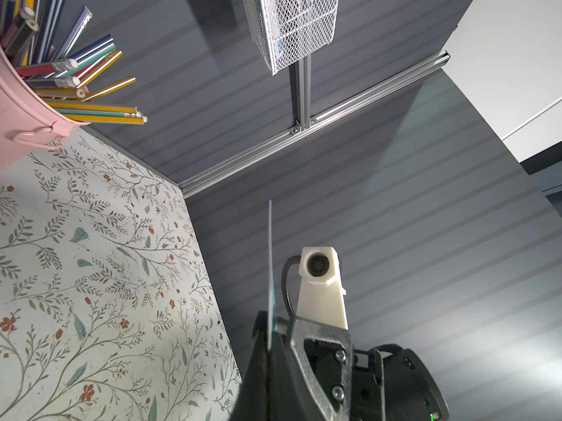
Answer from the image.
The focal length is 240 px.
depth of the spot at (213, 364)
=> About 0.507 m from the camera.
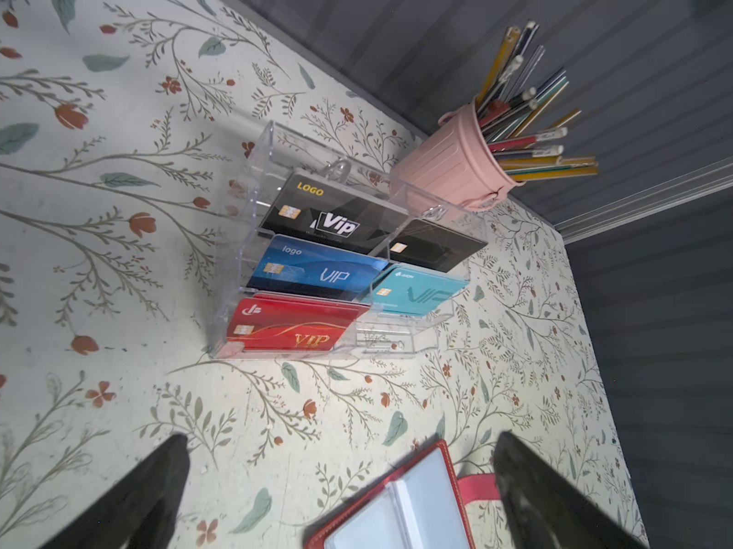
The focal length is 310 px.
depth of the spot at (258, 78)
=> About 0.285 m from the camera.
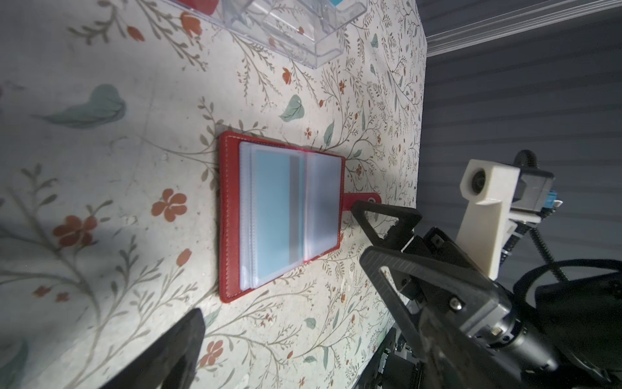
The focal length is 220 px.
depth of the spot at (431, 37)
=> About 0.654 m from the camera.
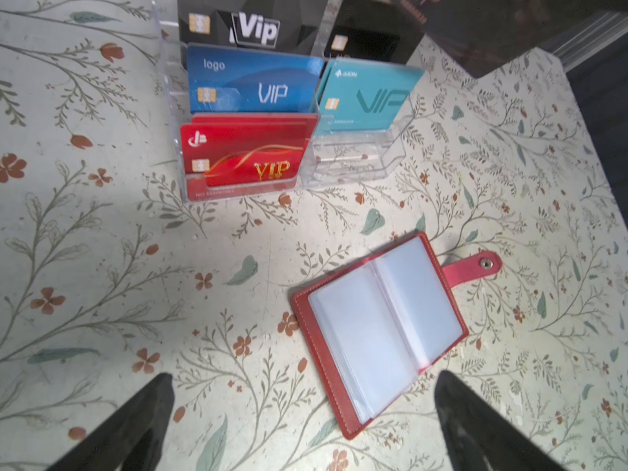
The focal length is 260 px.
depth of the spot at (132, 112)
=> About 0.188 m from the camera.
